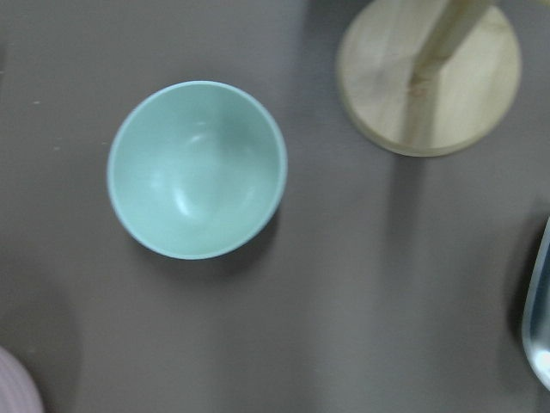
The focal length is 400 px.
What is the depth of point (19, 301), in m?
0.362
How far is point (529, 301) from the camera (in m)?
0.291
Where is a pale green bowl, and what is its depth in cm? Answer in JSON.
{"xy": [198, 165], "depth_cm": 34.9}
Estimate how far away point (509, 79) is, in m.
0.326
